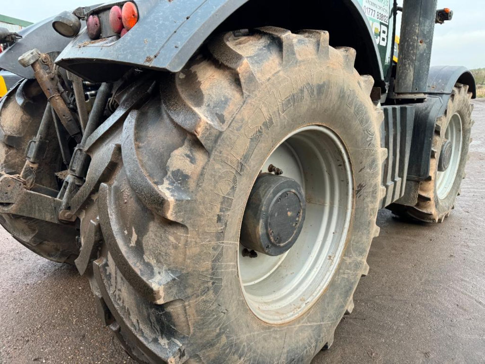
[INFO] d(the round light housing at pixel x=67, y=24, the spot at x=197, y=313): 1.7 m
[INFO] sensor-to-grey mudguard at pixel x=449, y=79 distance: 4.8 m
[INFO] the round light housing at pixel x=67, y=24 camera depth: 2.8 m
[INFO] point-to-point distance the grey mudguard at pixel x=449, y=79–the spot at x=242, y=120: 3.2 m
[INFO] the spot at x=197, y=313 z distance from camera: 2.4 m
